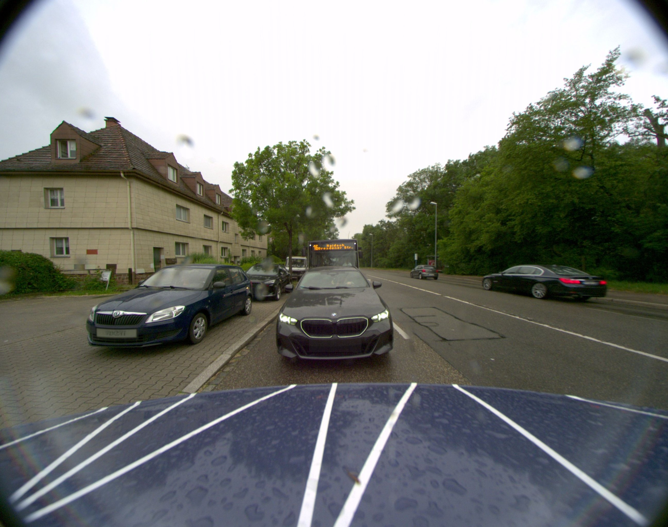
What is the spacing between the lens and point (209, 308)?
471 cm

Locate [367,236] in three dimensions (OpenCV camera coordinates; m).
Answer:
(11.02, -10.06, 79.52)

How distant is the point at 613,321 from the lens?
6.30 meters

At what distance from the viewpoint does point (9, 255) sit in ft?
33.6

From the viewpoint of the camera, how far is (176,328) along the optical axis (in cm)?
382

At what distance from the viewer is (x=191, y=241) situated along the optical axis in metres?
18.3

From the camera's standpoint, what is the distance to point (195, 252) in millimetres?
18955

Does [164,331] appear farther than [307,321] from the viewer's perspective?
Yes

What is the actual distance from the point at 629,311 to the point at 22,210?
27.5 metres

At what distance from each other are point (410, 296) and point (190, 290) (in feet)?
29.3

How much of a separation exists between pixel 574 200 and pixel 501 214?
8.63 metres

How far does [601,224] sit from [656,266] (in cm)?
346

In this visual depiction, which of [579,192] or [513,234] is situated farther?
[513,234]

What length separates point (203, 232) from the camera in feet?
65.1

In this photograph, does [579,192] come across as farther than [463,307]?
Yes

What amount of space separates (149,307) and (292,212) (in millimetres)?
9380

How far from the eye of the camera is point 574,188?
48.2ft

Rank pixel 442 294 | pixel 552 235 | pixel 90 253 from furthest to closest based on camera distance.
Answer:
pixel 552 235 > pixel 90 253 > pixel 442 294

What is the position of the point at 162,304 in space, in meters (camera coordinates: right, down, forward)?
(-3.01, 0.66, 4.09)

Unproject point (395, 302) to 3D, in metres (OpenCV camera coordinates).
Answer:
(2.51, 1.51, 9.76)

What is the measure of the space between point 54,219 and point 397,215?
47.2m

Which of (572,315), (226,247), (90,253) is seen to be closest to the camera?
(572,315)

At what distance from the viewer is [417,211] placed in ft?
169
